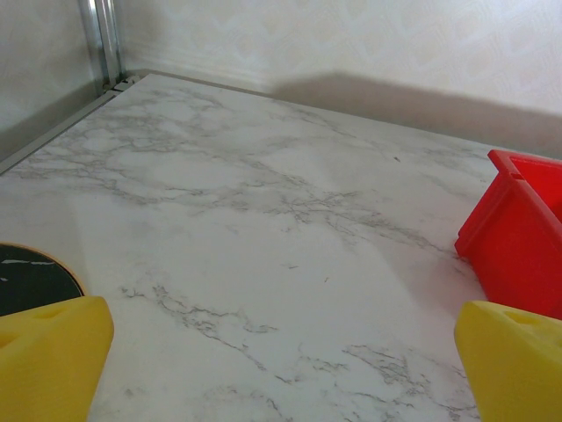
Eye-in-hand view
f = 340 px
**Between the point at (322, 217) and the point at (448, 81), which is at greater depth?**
the point at (448, 81)

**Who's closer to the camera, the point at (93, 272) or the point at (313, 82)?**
the point at (93, 272)

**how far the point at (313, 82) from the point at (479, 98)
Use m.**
~0.211 meters

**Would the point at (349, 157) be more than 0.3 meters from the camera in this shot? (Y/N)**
Y

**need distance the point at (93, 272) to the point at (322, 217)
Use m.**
~0.173 meters

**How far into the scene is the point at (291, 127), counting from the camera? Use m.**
~0.402 meters

